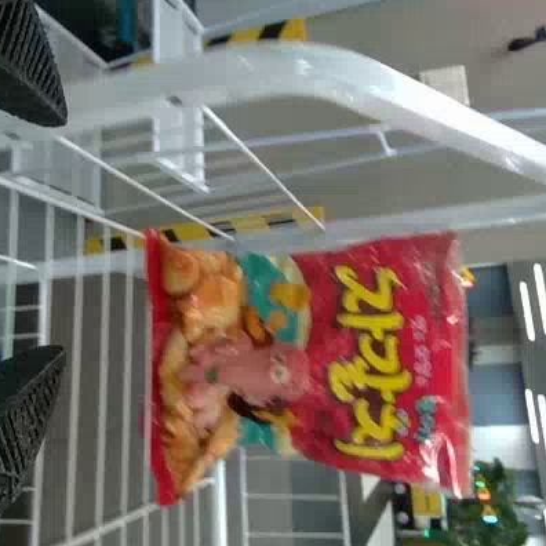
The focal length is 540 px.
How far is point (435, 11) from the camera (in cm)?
154.9
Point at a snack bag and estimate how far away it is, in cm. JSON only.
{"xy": [327, 356], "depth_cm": 33.2}
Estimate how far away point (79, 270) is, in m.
0.500
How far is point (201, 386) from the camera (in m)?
0.334
